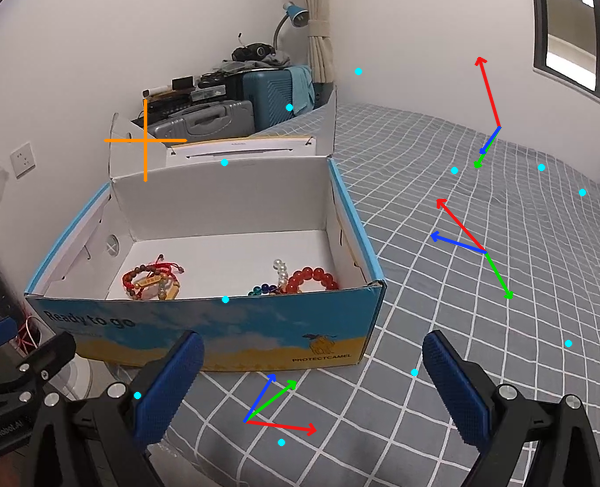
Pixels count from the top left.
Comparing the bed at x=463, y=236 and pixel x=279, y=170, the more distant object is the bed at x=463, y=236.
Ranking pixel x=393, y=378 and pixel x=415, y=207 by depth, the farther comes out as pixel x=415, y=207.
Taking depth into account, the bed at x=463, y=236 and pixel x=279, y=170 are 32.8 cm apart.
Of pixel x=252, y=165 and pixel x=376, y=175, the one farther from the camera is pixel x=376, y=175.
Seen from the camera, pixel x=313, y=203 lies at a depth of 38.7 cm.
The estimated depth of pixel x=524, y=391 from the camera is 17.9 cm.
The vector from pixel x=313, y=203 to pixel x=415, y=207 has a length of 23.4 cm.
